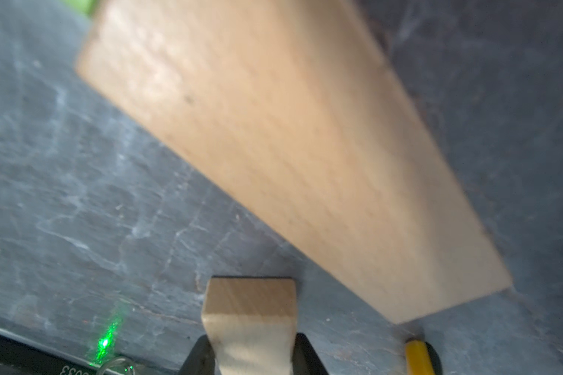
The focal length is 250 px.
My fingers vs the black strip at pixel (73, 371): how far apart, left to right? Left: 9.8 centimeters
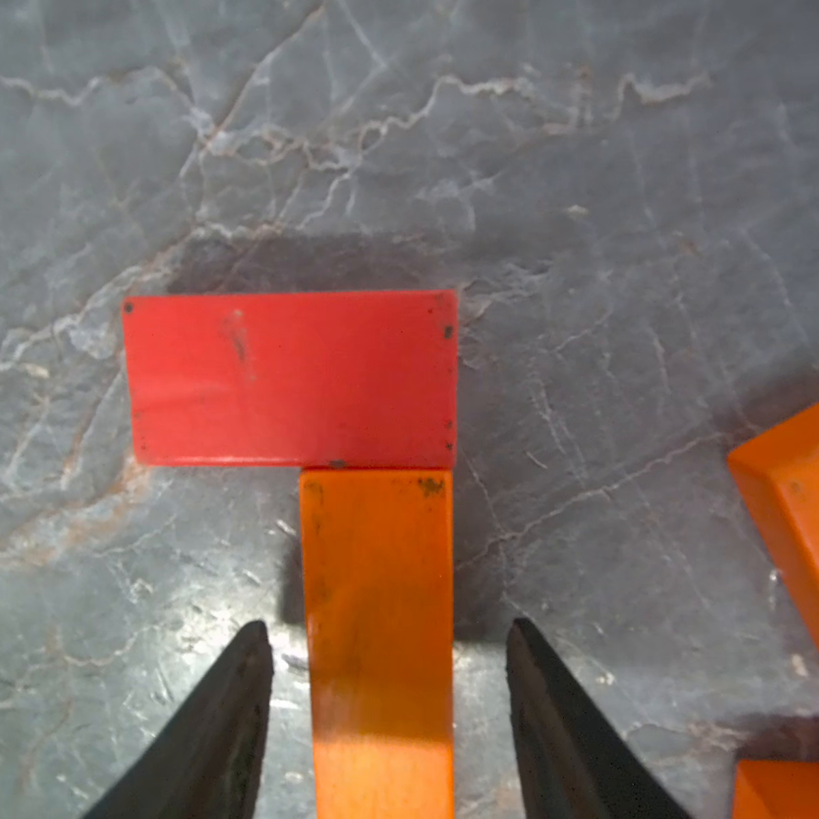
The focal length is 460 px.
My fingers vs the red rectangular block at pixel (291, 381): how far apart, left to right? Left: 1.9 centimeters
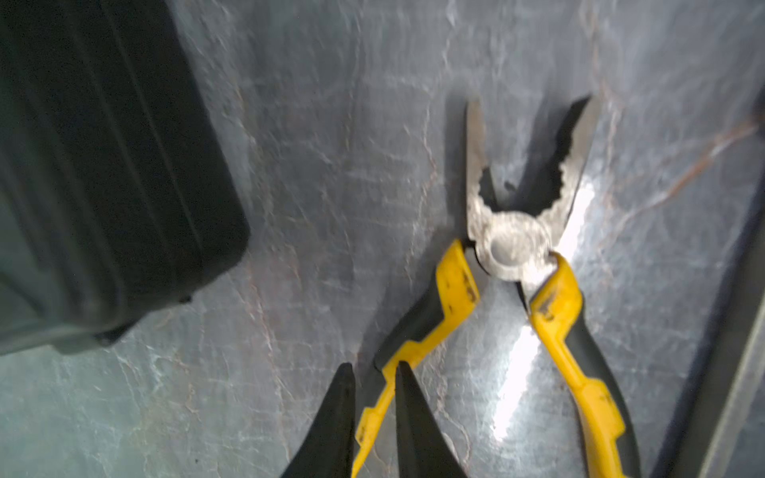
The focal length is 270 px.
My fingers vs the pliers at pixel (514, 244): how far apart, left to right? Right: 4.2 centimeters
